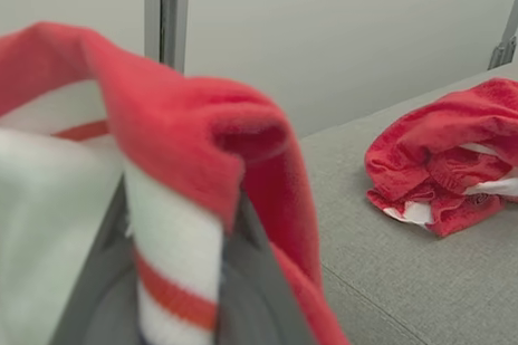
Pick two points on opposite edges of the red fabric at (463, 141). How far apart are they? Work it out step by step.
Physical size ≈ 11.3 cm
Opposite edges: (450, 94), (486, 216)
Apparent size = sqrt((486 - 450)^2 + (216 - 94)^2) = 127 px
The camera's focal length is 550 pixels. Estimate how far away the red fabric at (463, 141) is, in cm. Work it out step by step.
Depth = focal length * physical size / apparent size = 550 * 11.3 / 127 = 48.9 cm
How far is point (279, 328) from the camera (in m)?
0.066
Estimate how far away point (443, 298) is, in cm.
41.7
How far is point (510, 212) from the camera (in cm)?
48.6
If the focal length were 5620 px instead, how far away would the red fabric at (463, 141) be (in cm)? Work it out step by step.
Depth = focal length * physical size / apparent size = 5620 * 11.3 / 127 = 500.0 cm
